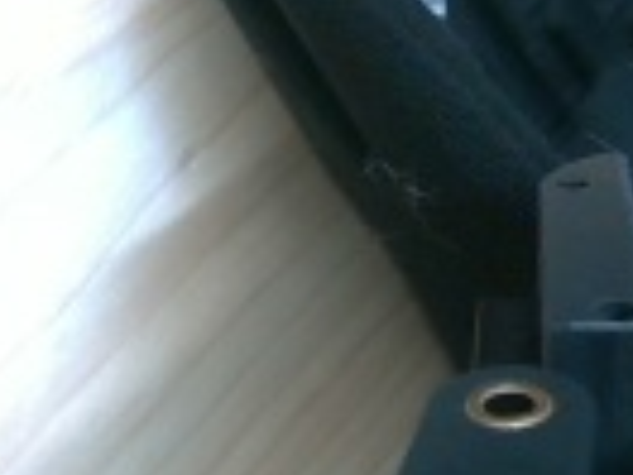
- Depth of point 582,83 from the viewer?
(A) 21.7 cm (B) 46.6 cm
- (A)
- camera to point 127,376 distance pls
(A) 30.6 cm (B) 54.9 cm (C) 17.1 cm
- (C)
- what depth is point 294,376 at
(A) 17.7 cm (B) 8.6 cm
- (A)
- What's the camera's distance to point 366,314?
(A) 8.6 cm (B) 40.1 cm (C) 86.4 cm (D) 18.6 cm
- (D)
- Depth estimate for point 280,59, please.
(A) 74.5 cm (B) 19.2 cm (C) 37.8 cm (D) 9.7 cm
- (B)
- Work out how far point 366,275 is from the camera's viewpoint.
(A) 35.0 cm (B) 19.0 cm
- (B)
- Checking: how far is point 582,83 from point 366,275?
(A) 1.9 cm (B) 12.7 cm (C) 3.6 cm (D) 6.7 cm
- (D)
